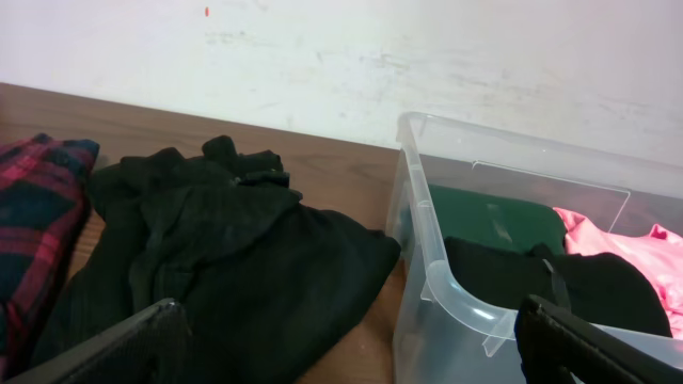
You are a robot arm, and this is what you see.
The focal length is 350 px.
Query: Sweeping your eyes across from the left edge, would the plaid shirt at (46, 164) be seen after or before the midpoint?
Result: before
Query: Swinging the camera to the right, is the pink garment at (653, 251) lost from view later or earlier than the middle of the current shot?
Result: later
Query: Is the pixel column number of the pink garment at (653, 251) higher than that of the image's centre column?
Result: yes
